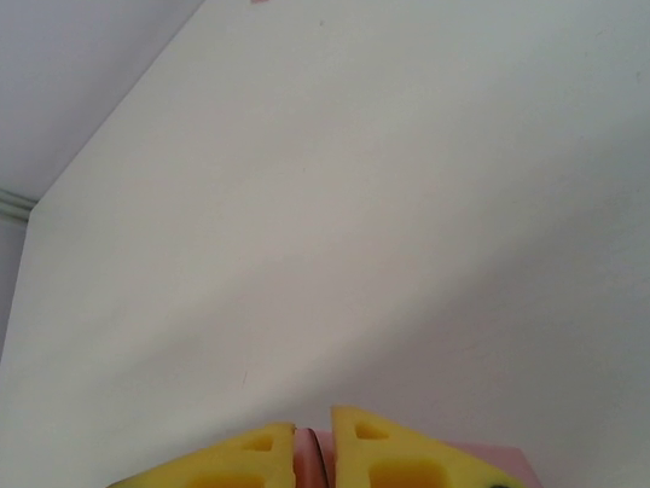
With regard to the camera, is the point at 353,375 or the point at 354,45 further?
the point at 354,45

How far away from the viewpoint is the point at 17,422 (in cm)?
49.4

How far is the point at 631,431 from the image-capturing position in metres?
0.14

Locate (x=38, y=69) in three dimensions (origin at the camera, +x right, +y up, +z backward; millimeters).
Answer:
(-351, 213, -561)

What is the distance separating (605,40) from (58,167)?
0.75 meters

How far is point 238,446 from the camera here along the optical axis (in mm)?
75

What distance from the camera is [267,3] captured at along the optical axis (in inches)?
14.68

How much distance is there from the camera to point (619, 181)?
16.3 centimetres

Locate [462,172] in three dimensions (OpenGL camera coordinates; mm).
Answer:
(59, 31, -206)

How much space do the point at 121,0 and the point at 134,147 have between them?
0.17 metres

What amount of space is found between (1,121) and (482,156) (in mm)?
671

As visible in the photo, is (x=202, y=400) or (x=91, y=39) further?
(x=91, y=39)

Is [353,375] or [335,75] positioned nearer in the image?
[353,375]

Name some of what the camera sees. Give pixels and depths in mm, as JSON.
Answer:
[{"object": "box", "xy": [524, 468], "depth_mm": 153}]

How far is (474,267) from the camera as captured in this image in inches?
7.43

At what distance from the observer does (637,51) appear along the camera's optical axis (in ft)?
0.56

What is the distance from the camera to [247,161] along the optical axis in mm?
326

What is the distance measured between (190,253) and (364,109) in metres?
0.17
